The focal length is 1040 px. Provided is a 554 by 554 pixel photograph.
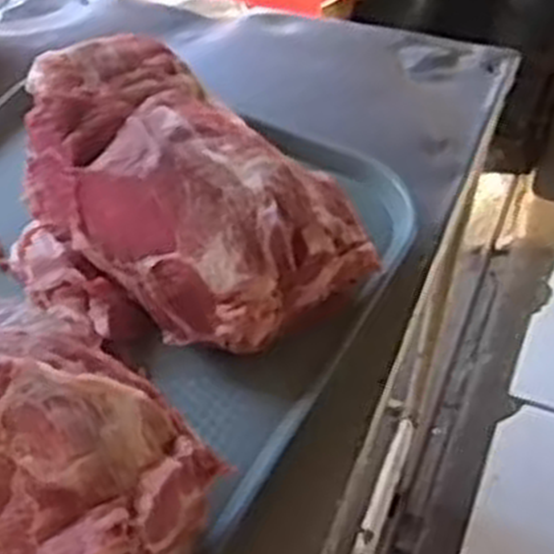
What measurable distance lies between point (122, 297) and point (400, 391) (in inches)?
25.69

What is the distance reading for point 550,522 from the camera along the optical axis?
1338 mm

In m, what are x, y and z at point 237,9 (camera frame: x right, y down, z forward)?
(-0.036, -0.240, 0.937)

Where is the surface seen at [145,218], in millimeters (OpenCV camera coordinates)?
(-82, -37, 643)

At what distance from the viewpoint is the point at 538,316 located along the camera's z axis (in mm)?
1585

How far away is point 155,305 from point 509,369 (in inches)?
37.90

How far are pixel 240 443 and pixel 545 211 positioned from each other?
1.227m

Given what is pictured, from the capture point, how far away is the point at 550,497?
134.2 centimetres

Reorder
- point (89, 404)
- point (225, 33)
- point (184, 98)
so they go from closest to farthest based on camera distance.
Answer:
1. point (89, 404)
2. point (184, 98)
3. point (225, 33)

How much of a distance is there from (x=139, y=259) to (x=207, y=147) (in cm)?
8.7

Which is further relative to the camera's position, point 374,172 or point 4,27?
point 4,27

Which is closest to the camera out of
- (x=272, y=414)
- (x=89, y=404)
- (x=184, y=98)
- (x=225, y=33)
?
(x=89, y=404)

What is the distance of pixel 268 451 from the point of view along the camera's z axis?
2.024ft

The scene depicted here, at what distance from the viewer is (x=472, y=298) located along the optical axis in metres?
1.688

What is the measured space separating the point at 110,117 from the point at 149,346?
0.161 m

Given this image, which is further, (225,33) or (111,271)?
(225,33)

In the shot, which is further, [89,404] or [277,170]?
[277,170]

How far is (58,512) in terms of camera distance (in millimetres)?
529

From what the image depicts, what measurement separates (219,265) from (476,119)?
316 millimetres

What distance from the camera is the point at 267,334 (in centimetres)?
65.9

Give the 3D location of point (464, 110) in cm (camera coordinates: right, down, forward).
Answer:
(14.9, -13.3, 85.7)

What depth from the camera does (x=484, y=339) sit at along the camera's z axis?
1.602 meters

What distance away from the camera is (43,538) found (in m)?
0.522
